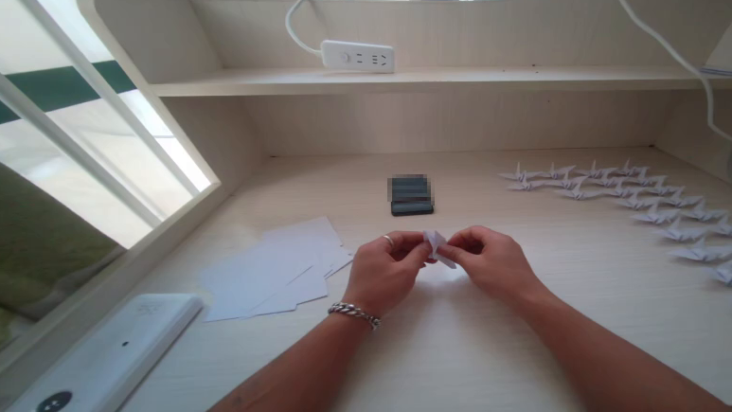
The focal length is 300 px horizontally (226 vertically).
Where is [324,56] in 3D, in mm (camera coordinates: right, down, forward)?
(-58, -314, 509)

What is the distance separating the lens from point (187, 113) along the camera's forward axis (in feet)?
2.433

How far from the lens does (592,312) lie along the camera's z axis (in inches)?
10.93

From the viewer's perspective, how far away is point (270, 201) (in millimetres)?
602

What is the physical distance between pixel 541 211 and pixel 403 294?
1.023 feet

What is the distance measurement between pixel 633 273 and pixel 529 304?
0.197 metres

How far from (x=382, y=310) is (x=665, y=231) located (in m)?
0.436

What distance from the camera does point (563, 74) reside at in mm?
462

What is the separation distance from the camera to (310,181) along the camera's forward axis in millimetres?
650

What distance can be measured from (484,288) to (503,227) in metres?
0.186

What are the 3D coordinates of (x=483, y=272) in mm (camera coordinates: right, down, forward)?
(118, 90, 281)

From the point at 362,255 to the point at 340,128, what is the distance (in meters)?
0.516

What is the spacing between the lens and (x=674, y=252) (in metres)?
0.315

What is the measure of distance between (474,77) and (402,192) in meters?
0.286

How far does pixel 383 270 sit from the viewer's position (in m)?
0.289

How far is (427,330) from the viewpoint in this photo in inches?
12.67

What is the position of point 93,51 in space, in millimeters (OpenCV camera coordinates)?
(-386, -303, 566)

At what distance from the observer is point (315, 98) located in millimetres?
690
